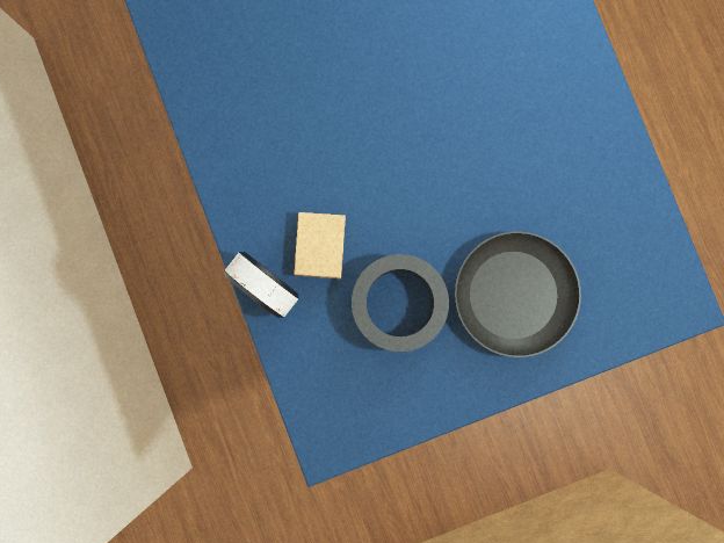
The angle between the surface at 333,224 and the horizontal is 0 degrees.
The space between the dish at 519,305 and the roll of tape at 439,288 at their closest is 1 cm.
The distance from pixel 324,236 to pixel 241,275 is 11 cm.
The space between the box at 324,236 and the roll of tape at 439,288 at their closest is 2 cm.
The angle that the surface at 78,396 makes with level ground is 90 degrees.
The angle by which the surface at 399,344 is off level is 0 degrees.
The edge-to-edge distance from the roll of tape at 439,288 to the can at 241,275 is 6 cm.
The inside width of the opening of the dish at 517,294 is 14 cm.
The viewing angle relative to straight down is 4 degrees.
